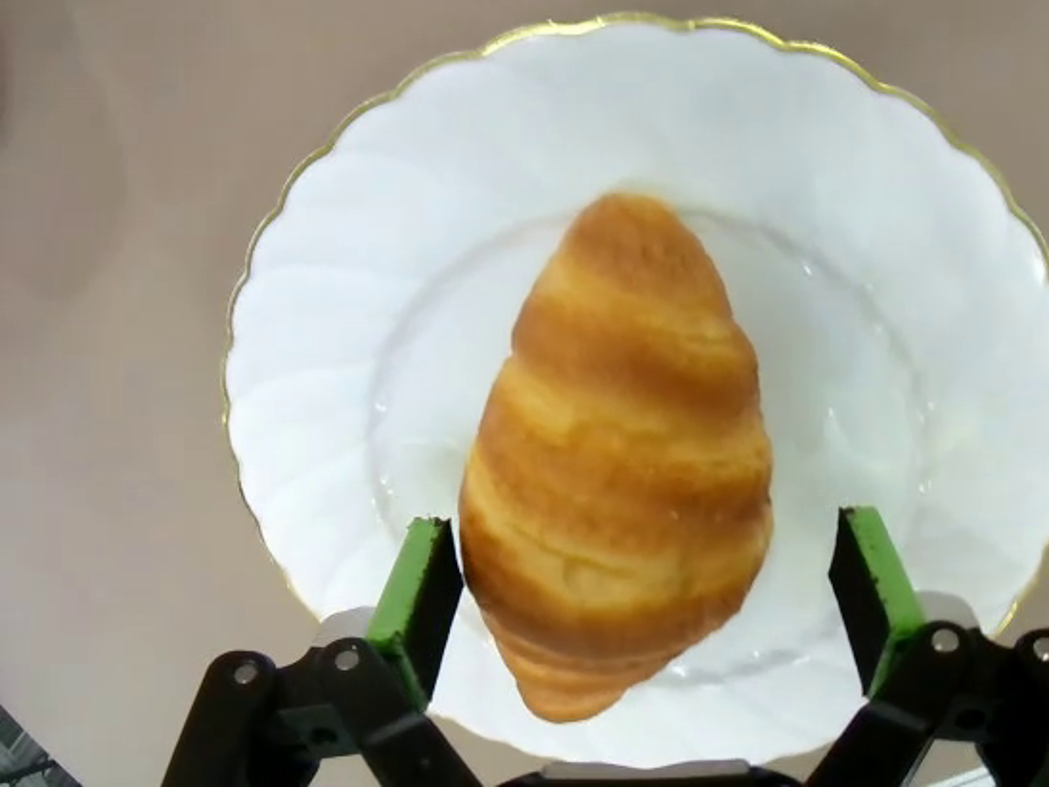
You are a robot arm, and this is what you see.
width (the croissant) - 6.2 centimetres
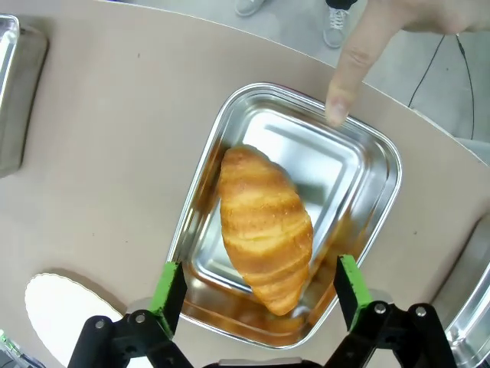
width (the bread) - 6.5 centimetres
